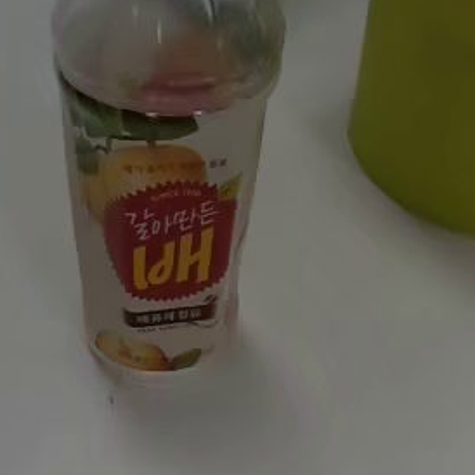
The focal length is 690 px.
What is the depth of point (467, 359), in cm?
30.5
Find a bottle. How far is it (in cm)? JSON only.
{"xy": [167, 49], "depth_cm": 17.2}
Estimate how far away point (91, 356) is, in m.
0.31
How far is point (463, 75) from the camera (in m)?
0.29
